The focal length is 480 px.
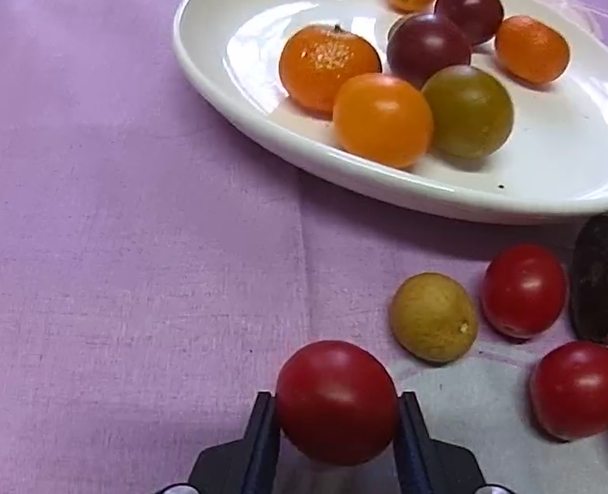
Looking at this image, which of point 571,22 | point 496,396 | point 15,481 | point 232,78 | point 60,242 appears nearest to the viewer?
point 15,481

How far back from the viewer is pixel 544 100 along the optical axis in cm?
23.9

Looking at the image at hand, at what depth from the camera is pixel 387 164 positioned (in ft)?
0.573

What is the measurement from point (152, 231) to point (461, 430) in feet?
0.409

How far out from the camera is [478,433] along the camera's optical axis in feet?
0.433

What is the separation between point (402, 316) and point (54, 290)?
0.382 feet

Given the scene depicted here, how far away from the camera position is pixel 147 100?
0.214 meters

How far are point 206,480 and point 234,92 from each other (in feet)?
0.534

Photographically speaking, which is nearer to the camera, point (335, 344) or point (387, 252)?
point (335, 344)

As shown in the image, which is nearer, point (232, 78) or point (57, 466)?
point (57, 466)

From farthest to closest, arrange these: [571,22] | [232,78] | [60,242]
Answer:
[571,22] > [232,78] > [60,242]

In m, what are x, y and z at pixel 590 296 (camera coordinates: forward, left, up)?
(0.145, -0.099, -0.016)

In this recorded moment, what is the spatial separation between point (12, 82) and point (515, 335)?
0.272 meters

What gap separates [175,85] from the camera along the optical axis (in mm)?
222

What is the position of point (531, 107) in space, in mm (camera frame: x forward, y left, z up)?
(234, -121, 78)

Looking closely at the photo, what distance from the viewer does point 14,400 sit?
127 millimetres

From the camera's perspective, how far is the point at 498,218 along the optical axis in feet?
0.503

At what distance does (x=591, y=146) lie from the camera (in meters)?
0.216

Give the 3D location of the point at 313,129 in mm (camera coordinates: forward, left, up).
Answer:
(198, -4, 49)

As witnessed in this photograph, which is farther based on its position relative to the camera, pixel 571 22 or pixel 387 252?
pixel 571 22

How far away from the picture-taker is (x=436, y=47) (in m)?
0.197

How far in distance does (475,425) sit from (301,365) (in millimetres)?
64

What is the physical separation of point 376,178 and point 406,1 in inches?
7.68
